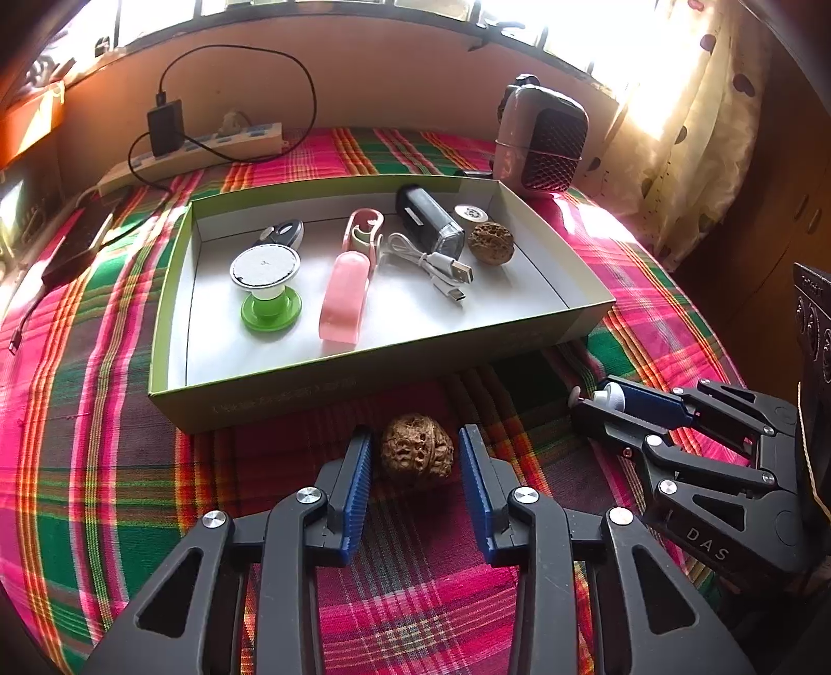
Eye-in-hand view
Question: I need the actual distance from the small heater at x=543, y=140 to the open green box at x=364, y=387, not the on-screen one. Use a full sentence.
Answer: Measured point to point, the small heater and the open green box are 0.297 metres apart.

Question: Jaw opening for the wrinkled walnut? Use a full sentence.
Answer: A grasp on the wrinkled walnut requires a jaw opening of about 0.027 metres.

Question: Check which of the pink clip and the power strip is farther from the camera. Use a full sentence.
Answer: Between the pink clip and the power strip, the object deeper in the scene is the power strip.

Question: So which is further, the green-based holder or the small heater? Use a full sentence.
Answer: Between the green-based holder and the small heater, the object deeper in the scene is the small heater.

